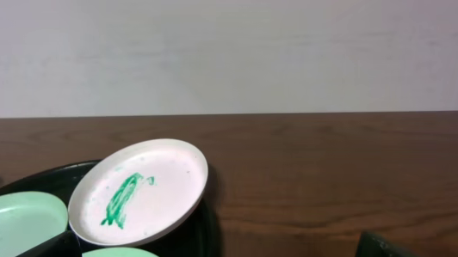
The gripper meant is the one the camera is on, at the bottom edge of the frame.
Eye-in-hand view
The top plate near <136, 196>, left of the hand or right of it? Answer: Left
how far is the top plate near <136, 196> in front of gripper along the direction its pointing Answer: 9.2 inches
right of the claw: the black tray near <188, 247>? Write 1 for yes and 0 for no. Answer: 0
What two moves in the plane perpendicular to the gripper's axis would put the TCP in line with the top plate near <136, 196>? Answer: 4.0 inches to the left / 5.1 inches down
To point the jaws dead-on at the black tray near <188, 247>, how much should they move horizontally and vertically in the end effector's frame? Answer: 1.1 inches to the left / 5.9 inches down
